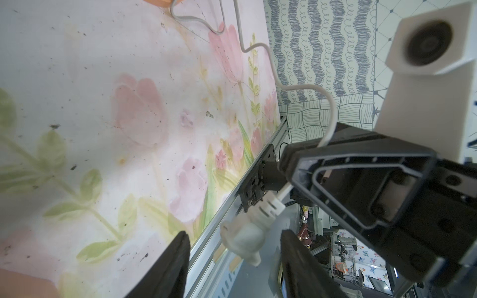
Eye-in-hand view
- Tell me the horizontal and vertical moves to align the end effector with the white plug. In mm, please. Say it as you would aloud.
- Four millimetres to the right, then six millimetres up
